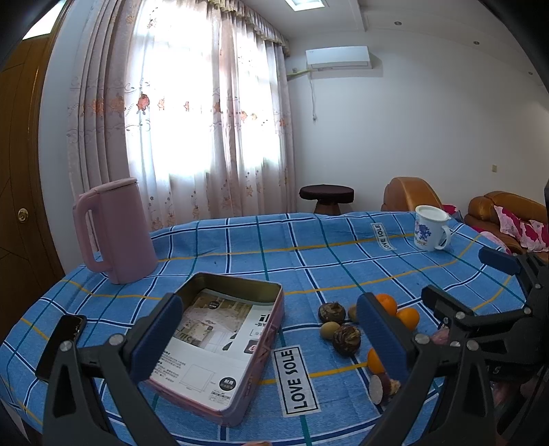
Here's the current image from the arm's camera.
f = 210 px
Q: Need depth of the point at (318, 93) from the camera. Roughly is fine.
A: 2.2 m
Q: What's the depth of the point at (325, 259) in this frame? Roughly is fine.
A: 0.4 m
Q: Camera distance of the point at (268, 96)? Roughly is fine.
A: 1.9 m
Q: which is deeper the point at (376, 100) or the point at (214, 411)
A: the point at (376, 100)
